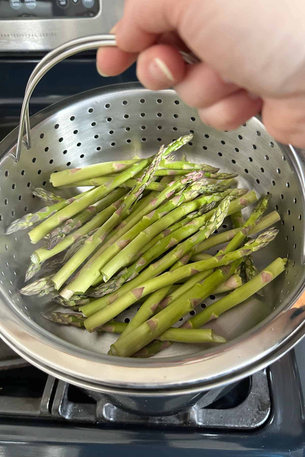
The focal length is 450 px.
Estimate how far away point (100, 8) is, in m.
0.33
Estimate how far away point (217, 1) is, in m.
0.18
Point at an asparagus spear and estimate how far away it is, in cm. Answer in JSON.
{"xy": [173, 278], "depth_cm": 32.0}
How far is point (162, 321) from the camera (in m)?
0.30
